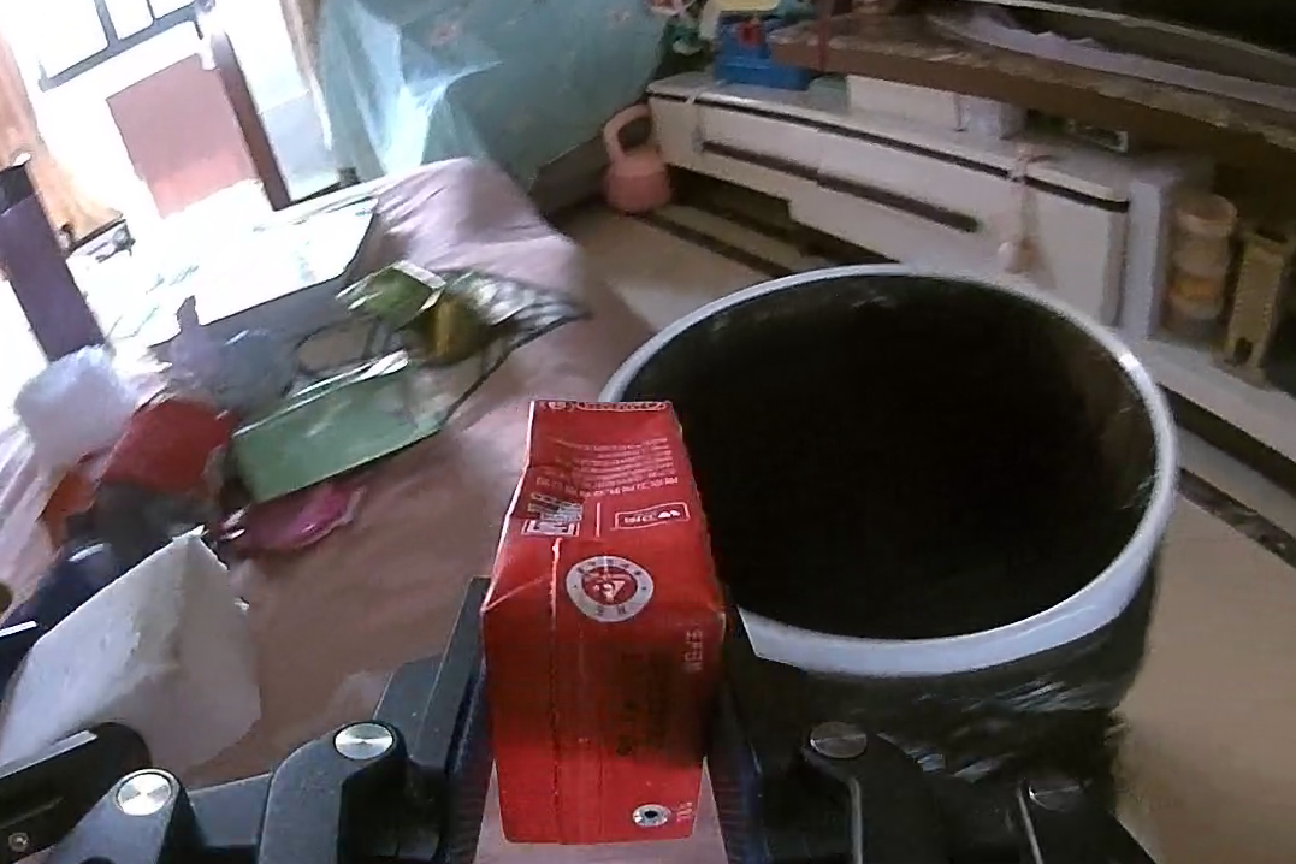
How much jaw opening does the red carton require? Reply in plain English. The red carton has a width of 3.0 centimetres.
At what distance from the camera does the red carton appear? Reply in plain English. The depth of the red carton is 9.1 centimetres.
